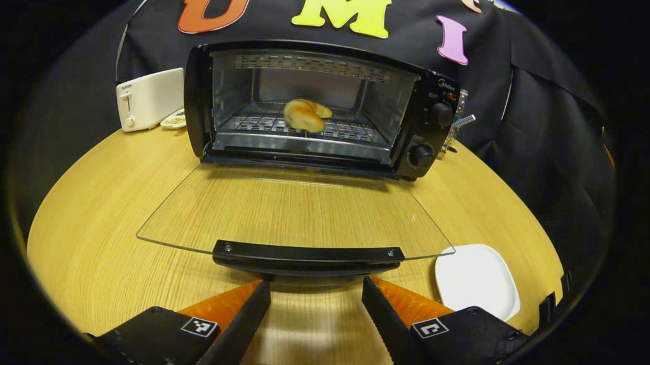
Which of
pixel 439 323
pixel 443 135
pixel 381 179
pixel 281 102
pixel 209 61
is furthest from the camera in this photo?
pixel 281 102

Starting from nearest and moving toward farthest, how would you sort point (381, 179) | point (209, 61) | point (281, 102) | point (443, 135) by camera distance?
1. point (209, 61)
2. point (443, 135)
3. point (381, 179)
4. point (281, 102)

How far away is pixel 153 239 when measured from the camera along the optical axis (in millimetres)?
139

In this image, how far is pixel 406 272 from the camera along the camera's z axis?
0.160 meters

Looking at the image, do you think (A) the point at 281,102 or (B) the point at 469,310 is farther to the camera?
(A) the point at 281,102

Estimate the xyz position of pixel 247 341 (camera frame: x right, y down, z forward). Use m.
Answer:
(-0.041, 0.095, 0.069)

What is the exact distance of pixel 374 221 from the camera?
0.706 ft

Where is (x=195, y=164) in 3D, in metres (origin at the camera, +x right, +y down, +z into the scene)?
(-0.187, -0.032, 0.250)

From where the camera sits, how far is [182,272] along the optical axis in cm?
12.3

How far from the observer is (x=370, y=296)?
0.380 ft

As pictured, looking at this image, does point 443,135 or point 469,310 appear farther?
point 443,135

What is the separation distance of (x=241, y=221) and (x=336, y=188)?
0.124 metres

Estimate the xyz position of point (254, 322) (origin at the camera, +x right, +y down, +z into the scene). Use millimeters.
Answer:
(-42, 94, 88)

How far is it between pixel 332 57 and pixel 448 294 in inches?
11.41

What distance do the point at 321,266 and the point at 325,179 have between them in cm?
16.1

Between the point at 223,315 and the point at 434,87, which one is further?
the point at 434,87

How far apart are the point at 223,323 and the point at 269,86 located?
42.6cm

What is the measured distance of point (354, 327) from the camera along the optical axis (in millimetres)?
113

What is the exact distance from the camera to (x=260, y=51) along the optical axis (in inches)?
6.40

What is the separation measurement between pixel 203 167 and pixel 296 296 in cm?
22.6

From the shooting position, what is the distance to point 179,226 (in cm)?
16.1

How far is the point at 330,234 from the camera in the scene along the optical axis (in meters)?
0.191

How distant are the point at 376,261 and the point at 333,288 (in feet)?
0.158
